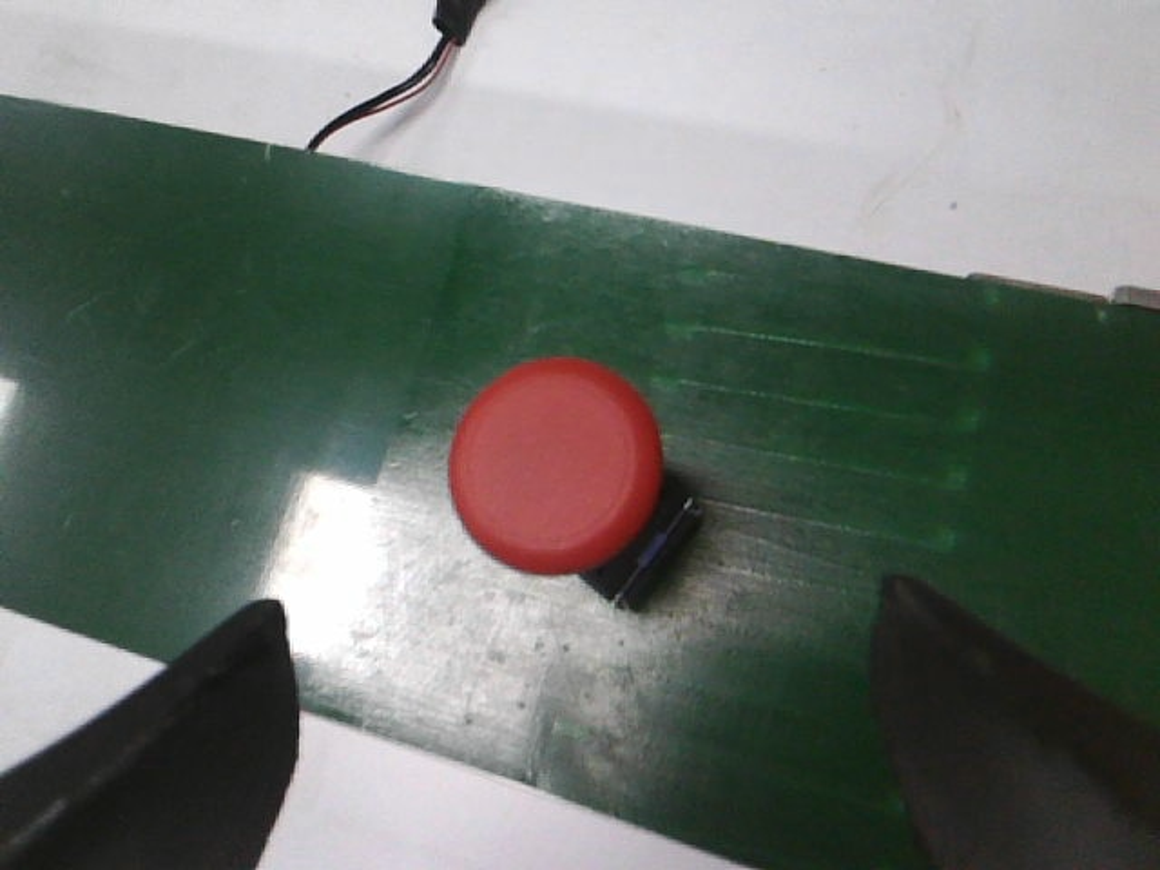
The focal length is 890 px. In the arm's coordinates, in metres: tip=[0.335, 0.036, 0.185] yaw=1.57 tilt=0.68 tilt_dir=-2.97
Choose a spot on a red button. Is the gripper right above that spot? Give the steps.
Red button: at (557, 463)
Spot straight below the gripper: (654, 679)
Error right in the image ~ -0.009 m
Error up in the image ~ 0.032 m
Image right, in the arm's axes = (cos(yaw), sin(yaw)) = (cos(1.57), sin(1.57)) = (0.001, 1.000)
Image up, in the arm's axes = (-sin(yaw), cos(yaw)) = (-1.000, 0.001)
Move = error right * image right + error up * image up = -0.009 * (0.001, 1.000) + 0.032 * (-1.000, 0.001) = (-0.032, -0.009) m
Target = tip + move = (0.335, 0.036) + (-0.032, -0.009) = (0.303, 0.027) m
Length of the move = sqrt((-0.032)**2 + (-0.009)**2) = 0.033 m
Lined up (within 0.02 m)? 0.033 >= 0.02, so no
